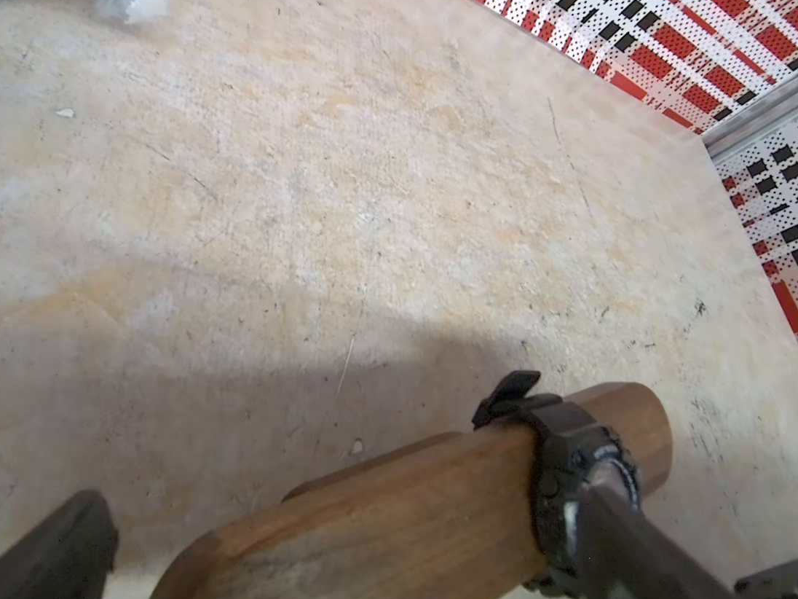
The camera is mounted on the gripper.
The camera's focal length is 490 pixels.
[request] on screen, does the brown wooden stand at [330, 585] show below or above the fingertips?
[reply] The brown wooden stand at [330, 585] appears below the fingertips in the frame.
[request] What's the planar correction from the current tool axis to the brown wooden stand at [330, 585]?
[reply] That's 0.3 cm left and 5.6 cm down.
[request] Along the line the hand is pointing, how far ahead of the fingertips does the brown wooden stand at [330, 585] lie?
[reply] Looks like 1.9 cm.
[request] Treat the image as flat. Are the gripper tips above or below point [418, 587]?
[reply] The gripper tips appear above point [418, 587] in the image.
